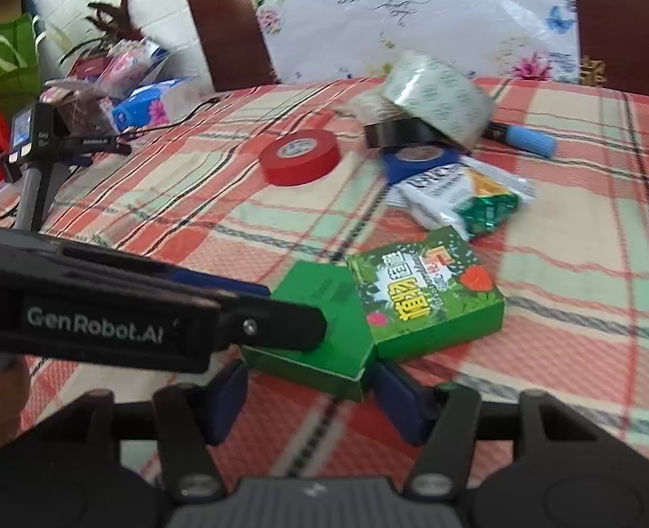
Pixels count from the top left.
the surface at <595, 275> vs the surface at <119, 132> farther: The surface at <119, 132>.
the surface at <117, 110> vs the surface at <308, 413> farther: The surface at <117, 110>.
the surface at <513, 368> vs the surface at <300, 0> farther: The surface at <300, 0>.
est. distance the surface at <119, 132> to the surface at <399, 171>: 56.5 centimeters.
